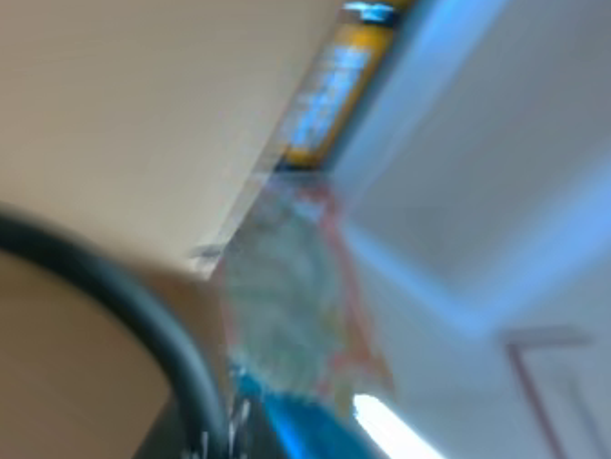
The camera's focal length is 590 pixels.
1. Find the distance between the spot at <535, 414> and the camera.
2517 mm
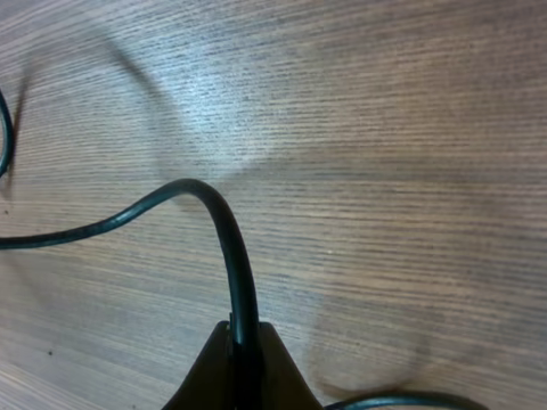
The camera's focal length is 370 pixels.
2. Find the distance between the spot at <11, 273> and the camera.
279 mm
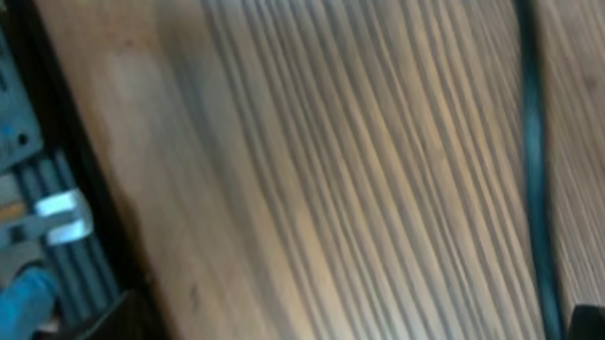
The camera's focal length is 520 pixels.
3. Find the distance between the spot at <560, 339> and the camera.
190 mm
